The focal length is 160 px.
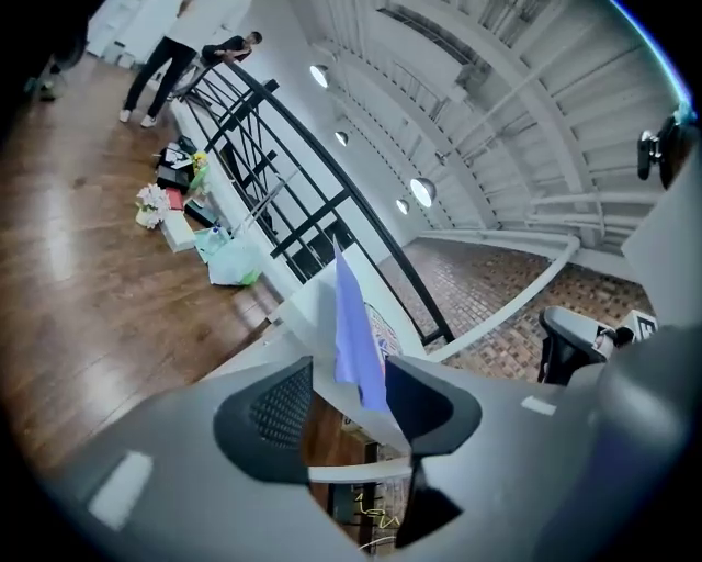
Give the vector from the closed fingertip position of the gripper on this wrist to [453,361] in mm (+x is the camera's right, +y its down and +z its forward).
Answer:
(862, 638, 1101)

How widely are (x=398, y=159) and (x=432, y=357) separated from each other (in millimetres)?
5005

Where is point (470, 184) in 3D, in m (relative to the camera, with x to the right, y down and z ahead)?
(2.064, -1.666, 2.312)

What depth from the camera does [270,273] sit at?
1146 mm

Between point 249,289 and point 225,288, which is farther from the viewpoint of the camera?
point 249,289

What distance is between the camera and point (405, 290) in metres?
3.014

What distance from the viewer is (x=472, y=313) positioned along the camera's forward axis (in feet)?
4.938

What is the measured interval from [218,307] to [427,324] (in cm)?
198.6

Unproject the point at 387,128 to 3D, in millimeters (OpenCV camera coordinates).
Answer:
(992, -4135, 3571)

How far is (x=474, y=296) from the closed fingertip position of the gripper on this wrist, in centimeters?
210.0

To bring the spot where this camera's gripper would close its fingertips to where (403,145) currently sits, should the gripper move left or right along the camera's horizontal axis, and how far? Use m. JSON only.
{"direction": "right", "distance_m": 1.373}

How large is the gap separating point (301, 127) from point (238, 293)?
129.0 centimetres

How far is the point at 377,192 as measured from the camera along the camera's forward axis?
5505mm

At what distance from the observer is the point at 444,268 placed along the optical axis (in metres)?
2.696

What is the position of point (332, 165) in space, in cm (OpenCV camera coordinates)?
(-13.2, -82.7, 105.4)

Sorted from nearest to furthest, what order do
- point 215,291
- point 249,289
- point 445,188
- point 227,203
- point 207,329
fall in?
point 207,329
point 215,291
point 249,289
point 227,203
point 445,188

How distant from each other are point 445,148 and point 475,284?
2343 millimetres

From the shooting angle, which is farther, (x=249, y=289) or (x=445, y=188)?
(x=445, y=188)

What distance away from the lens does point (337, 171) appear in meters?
1.063

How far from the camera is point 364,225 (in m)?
5.951

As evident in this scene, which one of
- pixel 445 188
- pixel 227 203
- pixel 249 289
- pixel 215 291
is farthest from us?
pixel 445 188

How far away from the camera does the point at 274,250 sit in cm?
125.7

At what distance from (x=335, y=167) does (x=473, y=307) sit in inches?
73.51

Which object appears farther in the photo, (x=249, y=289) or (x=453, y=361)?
(x=453, y=361)

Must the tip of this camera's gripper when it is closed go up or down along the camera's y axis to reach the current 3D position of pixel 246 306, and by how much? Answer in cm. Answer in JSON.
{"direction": "down", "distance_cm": 7.6}

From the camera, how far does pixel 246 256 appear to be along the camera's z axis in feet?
2.574

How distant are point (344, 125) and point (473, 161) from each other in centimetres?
517.8
